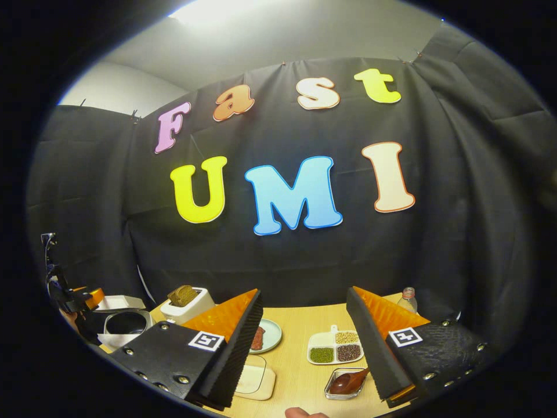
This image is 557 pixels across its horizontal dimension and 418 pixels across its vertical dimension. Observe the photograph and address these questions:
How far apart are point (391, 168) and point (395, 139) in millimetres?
164

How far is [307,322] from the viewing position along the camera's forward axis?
60.3 centimetres

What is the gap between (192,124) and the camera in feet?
2.77

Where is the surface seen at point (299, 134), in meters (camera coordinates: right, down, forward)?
(0.083, -0.365, 0.746)

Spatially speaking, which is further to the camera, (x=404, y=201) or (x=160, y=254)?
(x=160, y=254)

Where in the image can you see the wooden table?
[294, 360]

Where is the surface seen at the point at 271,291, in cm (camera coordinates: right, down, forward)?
(-4.0, 42.5, 77.8)

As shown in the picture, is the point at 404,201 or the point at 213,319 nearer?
the point at 213,319

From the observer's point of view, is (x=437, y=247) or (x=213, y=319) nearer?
(x=213, y=319)

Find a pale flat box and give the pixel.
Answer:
(254, 379)

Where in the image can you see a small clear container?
[334, 392]

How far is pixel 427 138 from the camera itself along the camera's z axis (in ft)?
1.94

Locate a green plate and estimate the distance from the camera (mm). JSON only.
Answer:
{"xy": [271, 335], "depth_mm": 540}

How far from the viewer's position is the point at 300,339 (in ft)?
1.65

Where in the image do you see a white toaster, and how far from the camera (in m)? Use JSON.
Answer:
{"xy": [199, 303], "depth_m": 0.587}

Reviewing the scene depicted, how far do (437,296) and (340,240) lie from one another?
601 millimetres

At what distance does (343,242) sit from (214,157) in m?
0.71

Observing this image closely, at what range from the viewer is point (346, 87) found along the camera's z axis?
701 mm

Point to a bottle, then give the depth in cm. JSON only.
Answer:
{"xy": [408, 299], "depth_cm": 34.9}

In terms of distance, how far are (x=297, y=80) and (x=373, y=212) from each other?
0.83 meters

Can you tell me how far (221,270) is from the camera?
82.3cm

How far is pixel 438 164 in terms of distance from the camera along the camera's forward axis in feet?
1.87

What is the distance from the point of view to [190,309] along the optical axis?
0.53 meters
